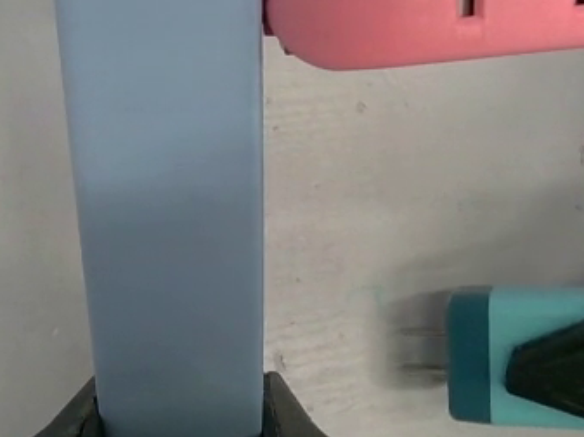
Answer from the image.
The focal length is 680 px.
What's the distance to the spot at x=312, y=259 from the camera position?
8.7 inches
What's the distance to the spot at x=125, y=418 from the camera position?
4.1 inches
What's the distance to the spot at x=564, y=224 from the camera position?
10.4 inches
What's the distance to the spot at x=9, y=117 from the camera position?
7.3 inches
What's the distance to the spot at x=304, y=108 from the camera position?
8.7 inches
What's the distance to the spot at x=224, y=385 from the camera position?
4.0 inches
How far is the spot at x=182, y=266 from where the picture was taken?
3.8 inches
